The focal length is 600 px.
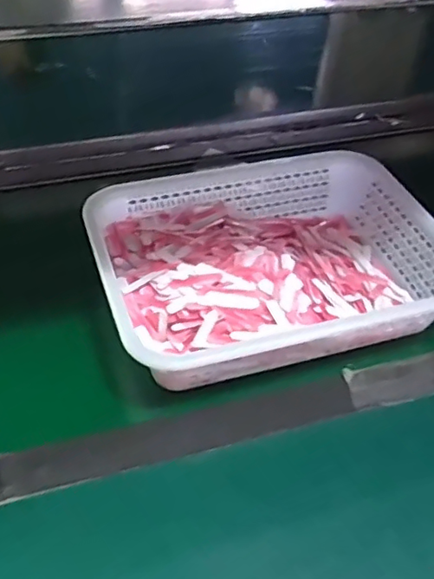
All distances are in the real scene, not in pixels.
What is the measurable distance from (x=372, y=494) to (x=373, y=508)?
0.011m

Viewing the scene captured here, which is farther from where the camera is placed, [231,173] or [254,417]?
[231,173]

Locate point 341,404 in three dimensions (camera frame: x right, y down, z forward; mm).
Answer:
(119, 110, 574)

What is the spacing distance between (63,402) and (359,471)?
0.275 m

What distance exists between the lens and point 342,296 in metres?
0.651

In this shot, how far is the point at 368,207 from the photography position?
2.433 ft

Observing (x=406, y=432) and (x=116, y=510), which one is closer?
(x=116, y=510)

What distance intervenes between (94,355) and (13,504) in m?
0.156

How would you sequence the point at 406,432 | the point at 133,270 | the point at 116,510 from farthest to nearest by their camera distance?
1. the point at 133,270
2. the point at 406,432
3. the point at 116,510

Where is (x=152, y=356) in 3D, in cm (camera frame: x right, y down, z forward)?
(-5.6, 5.8, 51.7)

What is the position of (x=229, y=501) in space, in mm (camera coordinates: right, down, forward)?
(10, 179, 506)

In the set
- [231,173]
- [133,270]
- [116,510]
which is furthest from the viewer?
[231,173]

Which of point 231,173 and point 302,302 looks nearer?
point 302,302

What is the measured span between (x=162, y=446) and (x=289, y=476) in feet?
0.373

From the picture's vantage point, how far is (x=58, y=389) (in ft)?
1.842

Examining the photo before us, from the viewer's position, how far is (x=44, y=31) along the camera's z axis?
3.896 ft

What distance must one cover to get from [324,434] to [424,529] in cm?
11.1

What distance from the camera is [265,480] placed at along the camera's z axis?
51.6 cm

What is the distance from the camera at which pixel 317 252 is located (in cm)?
70.0

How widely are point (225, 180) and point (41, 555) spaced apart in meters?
0.441

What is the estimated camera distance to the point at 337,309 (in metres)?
0.624

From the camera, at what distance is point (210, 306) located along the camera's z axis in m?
0.567

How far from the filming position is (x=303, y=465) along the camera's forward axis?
20.61 inches
